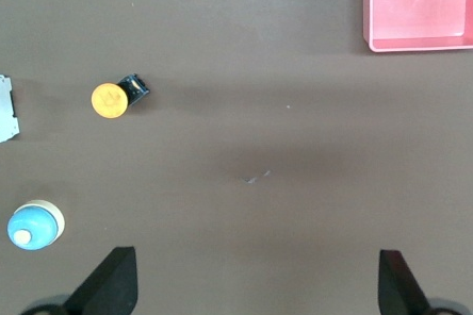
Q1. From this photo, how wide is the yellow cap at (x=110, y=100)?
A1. About 37 mm.

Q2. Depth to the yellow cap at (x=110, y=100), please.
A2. It's about 446 mm away.

